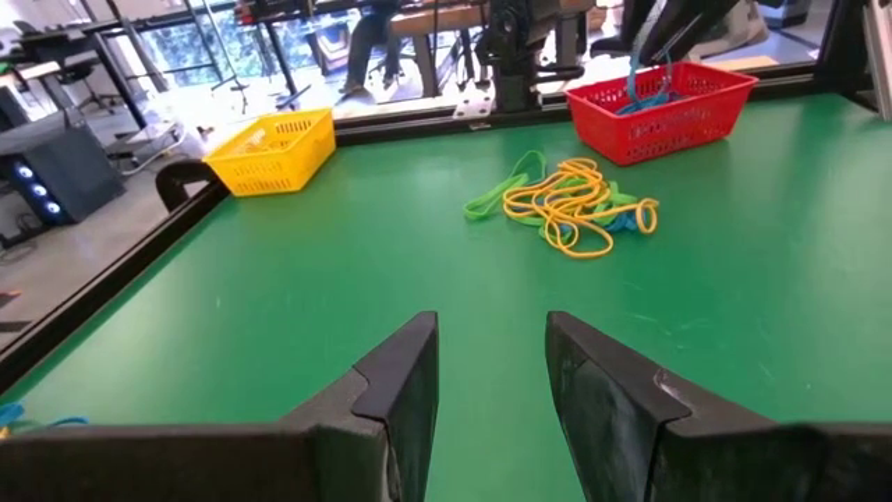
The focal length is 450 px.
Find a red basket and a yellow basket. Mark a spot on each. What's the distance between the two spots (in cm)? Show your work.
Red basket: at (636, 137), depth ~ 42.3 cm
Yellow basket: at (268, 161), depth ~ 49.9 cm
Difference in the image plane ~ 37.7 cm
Depth difference = 49.9 - 42.3 = 7.6 cm
Distance = sqrt(difference in the image plane**2 + depth difference**2) = sqrt(37.7**2 + 7.6**2) = 38.5 cm
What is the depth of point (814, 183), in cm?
36.8
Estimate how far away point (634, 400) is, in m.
0.064
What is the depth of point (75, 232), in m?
2.629
